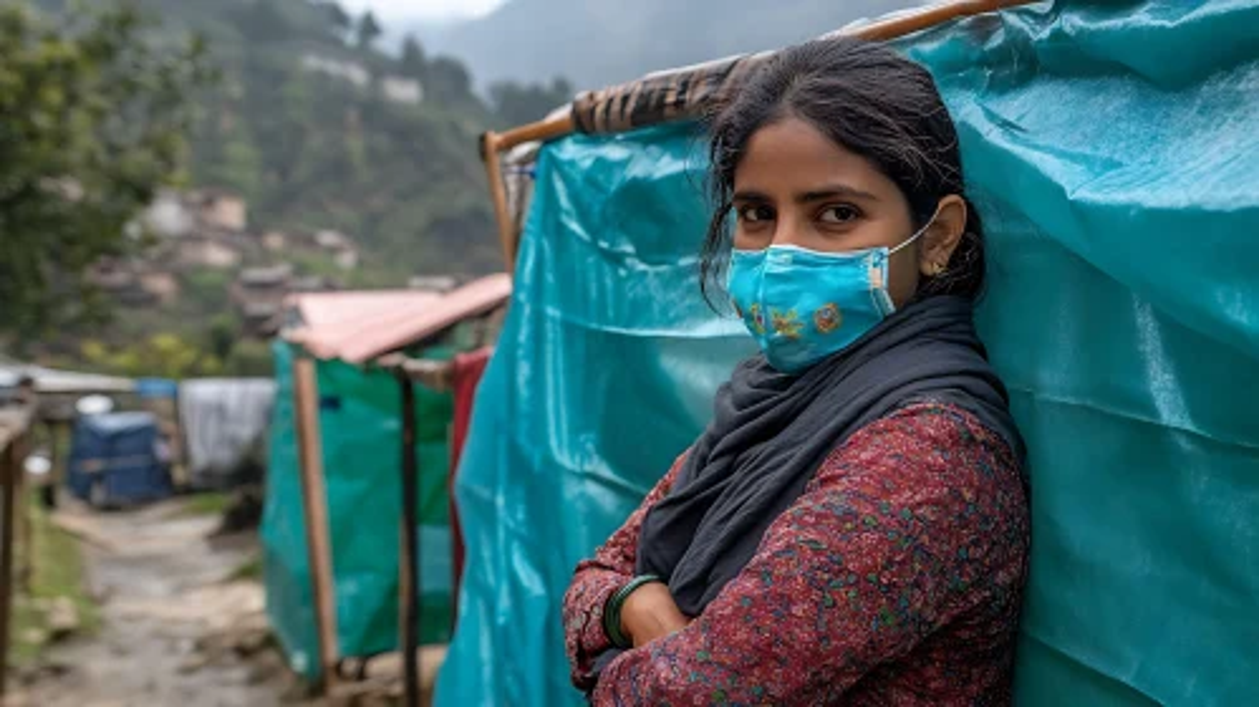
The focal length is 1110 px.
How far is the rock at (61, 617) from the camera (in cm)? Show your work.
Edge pixels: (61, 594), (61, 639)
Physical size ≈ 31.1 cm
Size in the image = 639 - 594 = 45 px
Distance = focal length * physical size / size in the image = 1110 * 31.1 / 45 = 767.1 cm
